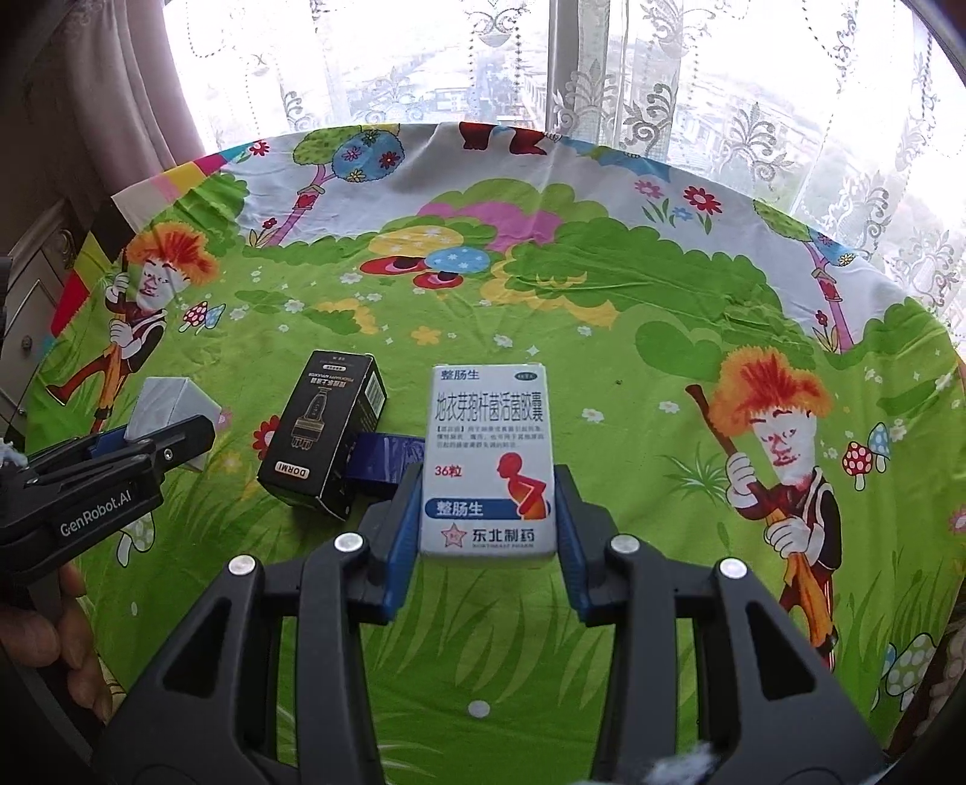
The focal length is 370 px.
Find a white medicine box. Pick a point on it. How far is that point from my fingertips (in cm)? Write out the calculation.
Where the fingertips would meet: at (492, 476), depth ≈ 12.9 cm
White medicine box: at (489, 460), depth ≈ 11.1 cm
Forward = object depth - fingertip depth = 11.1 - 12.9 = -1.8 cm
Right of the fingertips ≈ -0.1 cm
Down from the fingertips ≈ -1.0 cm
Straight-line distance = √(forward² + right² + down²) = √((-1.8)² + (-0.1)² + (-1.0)²) = 2.1 cm
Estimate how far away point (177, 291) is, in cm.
28.8
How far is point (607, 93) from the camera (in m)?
0.309
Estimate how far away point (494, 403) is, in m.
0.122
